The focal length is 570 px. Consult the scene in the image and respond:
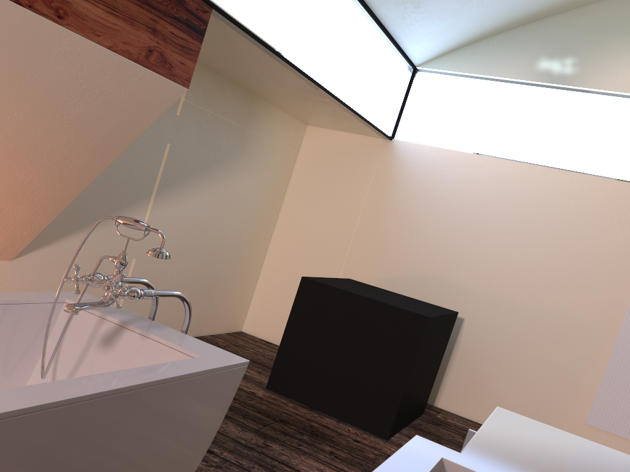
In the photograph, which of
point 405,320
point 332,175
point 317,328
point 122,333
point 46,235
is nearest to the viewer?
point 122,333

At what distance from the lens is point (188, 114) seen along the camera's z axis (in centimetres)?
374

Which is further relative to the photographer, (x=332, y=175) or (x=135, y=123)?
(x=332, y=175)

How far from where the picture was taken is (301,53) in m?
3.30

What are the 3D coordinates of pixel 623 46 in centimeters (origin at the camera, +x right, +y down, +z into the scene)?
(216, -132, 404)

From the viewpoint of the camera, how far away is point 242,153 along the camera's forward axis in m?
4.35

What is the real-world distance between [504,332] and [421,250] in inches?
34.2

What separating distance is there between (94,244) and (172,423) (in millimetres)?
2028

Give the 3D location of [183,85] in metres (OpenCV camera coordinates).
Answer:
(-0.57, -0.65, 2.51)

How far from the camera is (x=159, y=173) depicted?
3655mm

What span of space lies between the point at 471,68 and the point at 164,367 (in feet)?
12.3

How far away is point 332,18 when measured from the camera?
3.49m

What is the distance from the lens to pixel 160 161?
11.9 ft

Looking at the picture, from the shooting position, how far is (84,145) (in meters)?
2.48

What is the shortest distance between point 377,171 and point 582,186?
5.05 ft

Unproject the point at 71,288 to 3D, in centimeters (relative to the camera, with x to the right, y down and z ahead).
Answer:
(-140, 30, 331)

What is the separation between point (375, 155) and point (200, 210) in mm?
1536

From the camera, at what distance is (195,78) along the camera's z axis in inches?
146

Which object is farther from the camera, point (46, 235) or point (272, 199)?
point (272, 199)

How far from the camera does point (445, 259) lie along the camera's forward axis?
4387 mm

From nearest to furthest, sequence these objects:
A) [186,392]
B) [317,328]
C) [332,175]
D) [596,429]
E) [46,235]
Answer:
1. [186,392]
2. [46,235]
3. [317,328]
4. [596,429]
5. [332,175]

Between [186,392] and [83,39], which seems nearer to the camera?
[186,392]

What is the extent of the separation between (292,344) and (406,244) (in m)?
1.39
